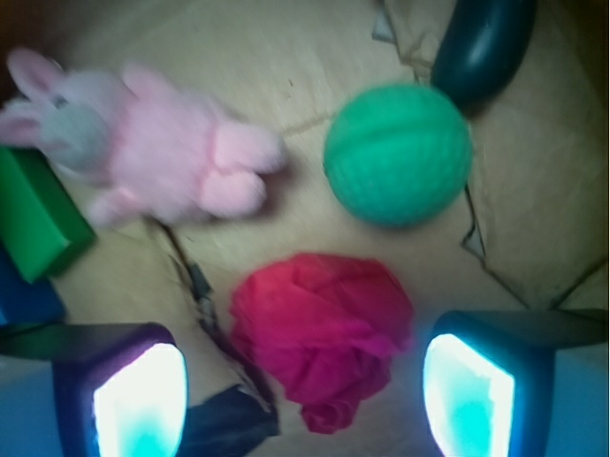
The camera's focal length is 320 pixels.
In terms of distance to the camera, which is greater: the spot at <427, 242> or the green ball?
spot at <427, 242>
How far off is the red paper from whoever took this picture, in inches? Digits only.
2.6
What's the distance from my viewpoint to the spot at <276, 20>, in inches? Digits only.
4.3
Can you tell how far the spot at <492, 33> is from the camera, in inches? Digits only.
3.0
